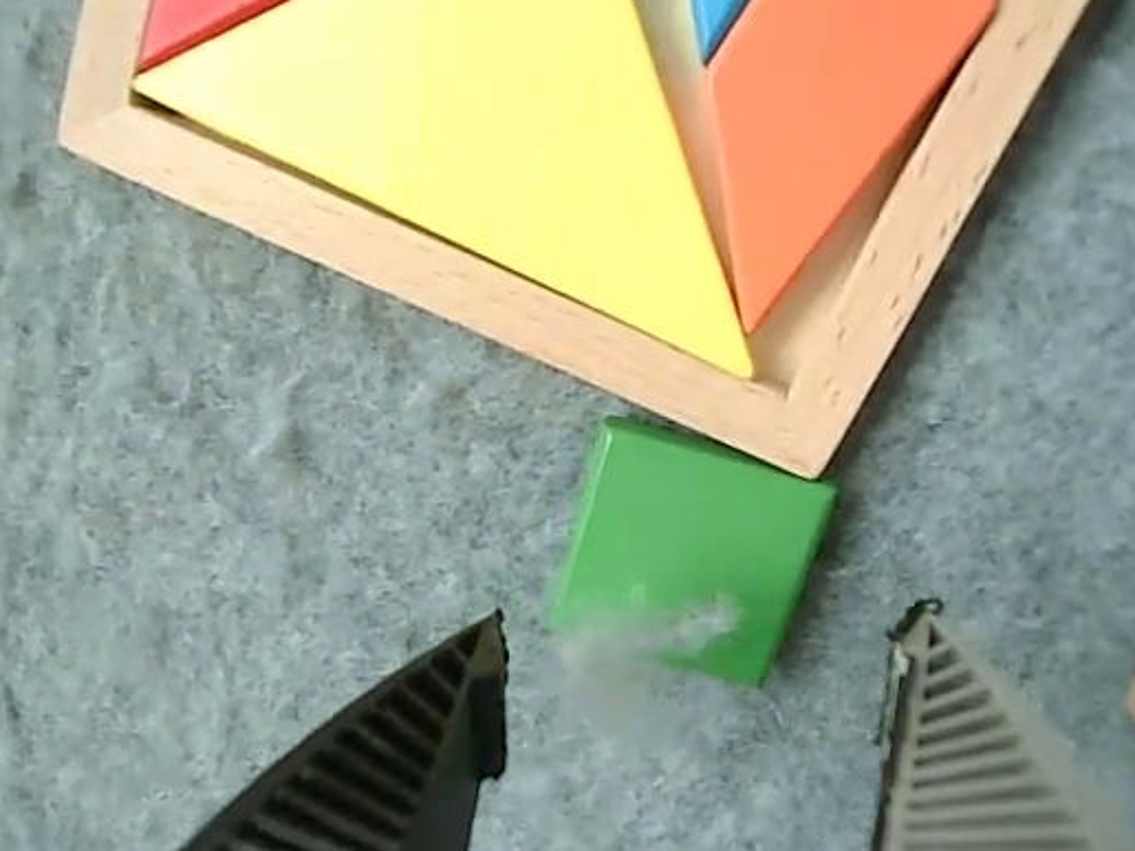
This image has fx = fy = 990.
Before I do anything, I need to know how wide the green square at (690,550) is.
0.035 metres
